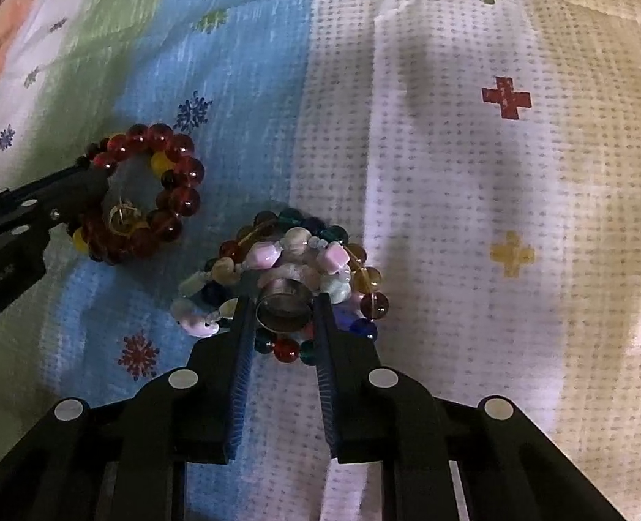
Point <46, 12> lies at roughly 23.1 centimeters from the camera.
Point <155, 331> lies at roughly 14.6 centimeters from the camera.
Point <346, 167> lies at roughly 13.5 centimeters from the camera.
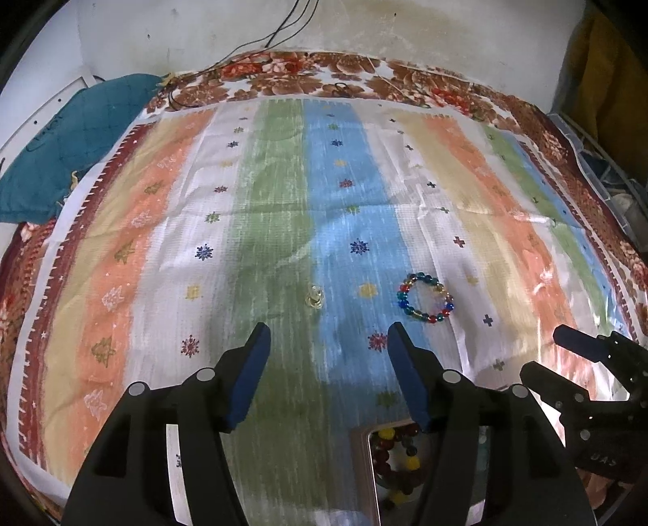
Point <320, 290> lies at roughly 26.2 centimeters from the camera.
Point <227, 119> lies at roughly 44.6 centimeters from the camera.
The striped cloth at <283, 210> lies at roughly 31.9 centimeters from the camera.
